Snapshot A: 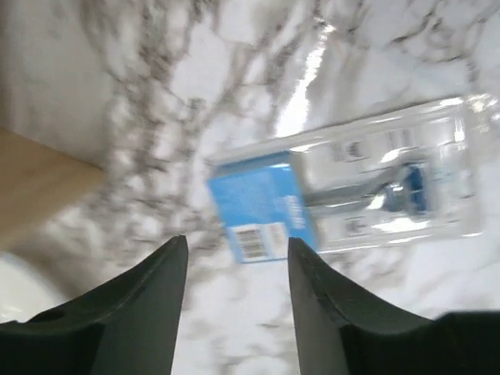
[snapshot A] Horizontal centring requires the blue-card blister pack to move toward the left.
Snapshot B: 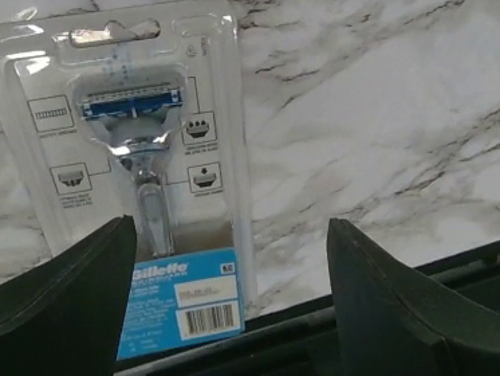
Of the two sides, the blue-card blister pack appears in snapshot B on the left.
